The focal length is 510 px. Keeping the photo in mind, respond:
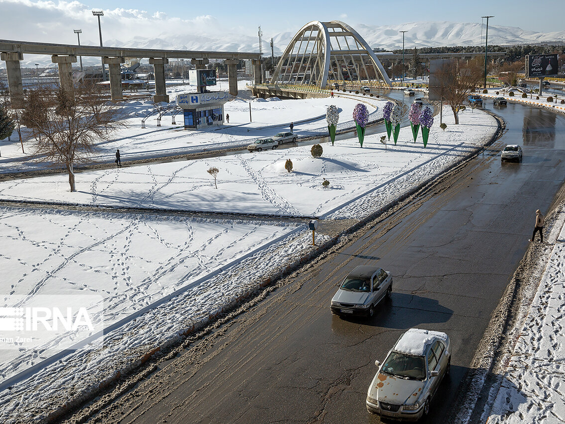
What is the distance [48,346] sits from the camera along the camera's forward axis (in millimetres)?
13553

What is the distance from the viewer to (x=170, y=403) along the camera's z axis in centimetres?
1101

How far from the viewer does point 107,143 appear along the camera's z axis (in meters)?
55.8

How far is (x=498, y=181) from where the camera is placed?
30.4m

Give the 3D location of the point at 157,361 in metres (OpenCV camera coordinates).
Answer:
(-3.11, 3.73, 12.87)

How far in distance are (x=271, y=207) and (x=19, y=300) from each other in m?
13.3

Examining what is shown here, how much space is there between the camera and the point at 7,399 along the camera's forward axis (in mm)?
11387

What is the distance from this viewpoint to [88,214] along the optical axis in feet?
88.1

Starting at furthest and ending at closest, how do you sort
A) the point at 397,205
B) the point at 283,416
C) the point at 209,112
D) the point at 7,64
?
the point at 7,64
the point at 209,112
the point at 397,205
the point at 283,416

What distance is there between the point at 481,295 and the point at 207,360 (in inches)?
331

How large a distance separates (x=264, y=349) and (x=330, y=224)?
431 inches

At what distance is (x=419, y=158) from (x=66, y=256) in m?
26.1

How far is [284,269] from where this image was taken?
18.2m

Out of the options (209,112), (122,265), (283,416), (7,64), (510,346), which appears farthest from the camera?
(7,64)

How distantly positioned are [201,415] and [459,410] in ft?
17.1

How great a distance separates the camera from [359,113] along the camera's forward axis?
1644 inches

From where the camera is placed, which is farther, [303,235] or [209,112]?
[209,112]

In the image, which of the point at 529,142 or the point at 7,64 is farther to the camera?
the point at 7,64

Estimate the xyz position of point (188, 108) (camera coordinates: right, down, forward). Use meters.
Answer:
(-11.04, -12.15, 60.65)

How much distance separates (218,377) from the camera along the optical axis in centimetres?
1186

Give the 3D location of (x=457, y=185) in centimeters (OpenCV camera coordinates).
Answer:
(1020, -156, 2975)

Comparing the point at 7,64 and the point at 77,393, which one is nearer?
the point at 77,393

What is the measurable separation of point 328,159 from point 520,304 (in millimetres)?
23384
